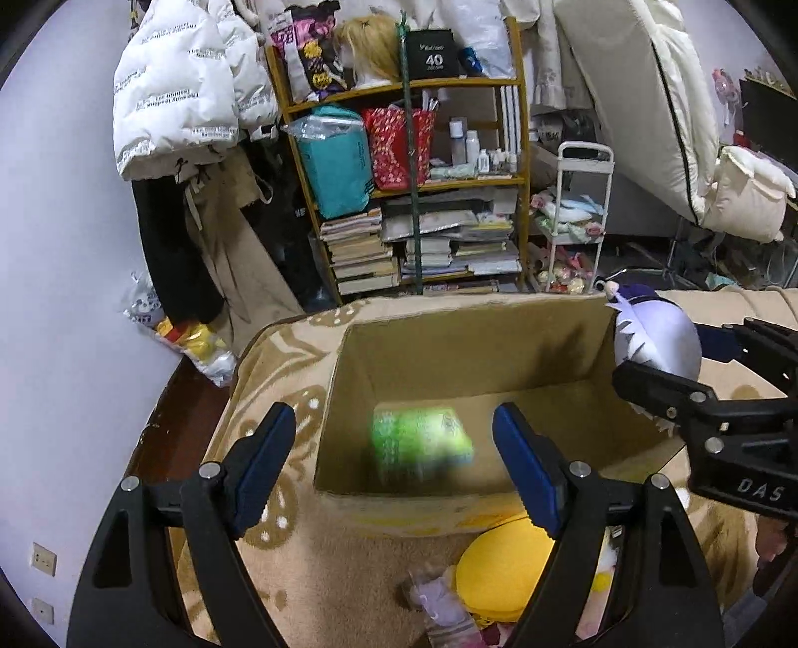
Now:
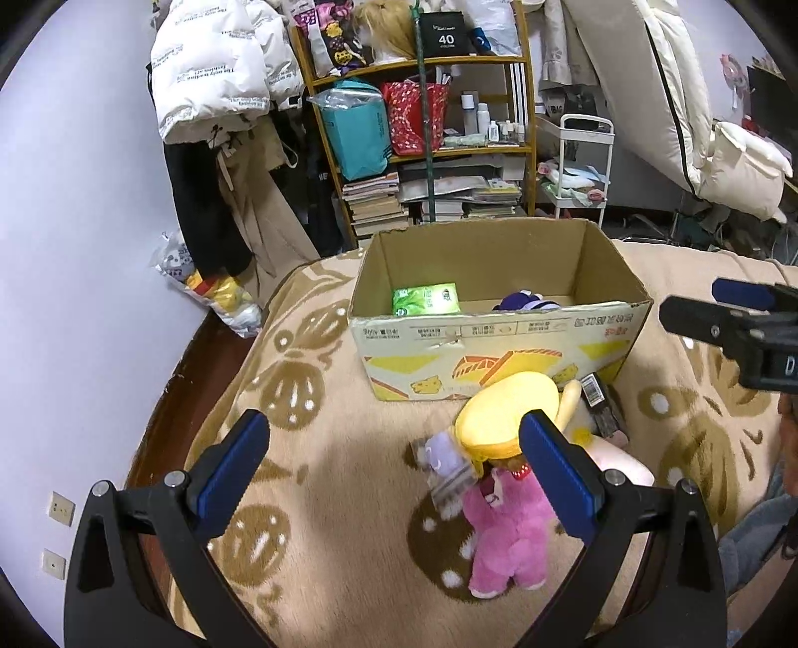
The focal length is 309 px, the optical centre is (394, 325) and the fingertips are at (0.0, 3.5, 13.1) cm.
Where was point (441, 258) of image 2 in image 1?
[434, 353]
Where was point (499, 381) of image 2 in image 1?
[509, 526]
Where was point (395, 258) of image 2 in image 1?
[377, 355]
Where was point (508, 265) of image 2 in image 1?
[516, 354]
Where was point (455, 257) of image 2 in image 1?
[451, 350]
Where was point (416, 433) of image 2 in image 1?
[407, 573]
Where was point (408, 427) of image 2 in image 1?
[397, 566]
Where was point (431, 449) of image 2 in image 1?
[426, 597]
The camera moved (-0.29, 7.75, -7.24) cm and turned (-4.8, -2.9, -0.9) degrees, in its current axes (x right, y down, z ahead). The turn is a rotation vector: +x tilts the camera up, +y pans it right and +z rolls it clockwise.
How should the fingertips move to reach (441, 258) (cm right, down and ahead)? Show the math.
Same point in image 1: (434, 353)
Lens distortion: small
Corrected for the turn = (434, 353) rotated by (4.8, 2.9, 0.9) degrees = (450, 328)
Disparity in y = 328 - 258 = 70 px
Pixels from centre = 328 - 325 = 3 px
Depth = (focal length * move down - pixels from centre * move ahead) / disparity = (309 * 7.75 - 3 * (-7.24)) / 70 = (2394.75 - (-21.72)) / 70 = 2416.47 / 70 = 34.5 cm
Right of the camera: about 5.3 cm
Down from the camera: about -7.6 cm
Offset = (right, down, depth) - fingertips = (5.3, -7.6, 34.5) - (0.0, 3.5, 13.1) = (5.3, -11.1, 21.4) cm
Would the fingertips close on that exact spot? no
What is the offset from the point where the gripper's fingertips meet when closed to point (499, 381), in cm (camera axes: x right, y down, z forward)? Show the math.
Same point in image 1: (509, 526)
Lens distortion: too large to triangulate
Estimated depth: about 24.8 cm
Right of the camera: about 8.9 cm
Down from the camera: about 4.8 cm
Offset = (right, down, depth) - fingertips = (8.9, 4.8, 24.8) - (0.0, 3.5, 13.1) = (8.9, 1.3, 11.7) cm
Would the fingertips close on that exact spot? no
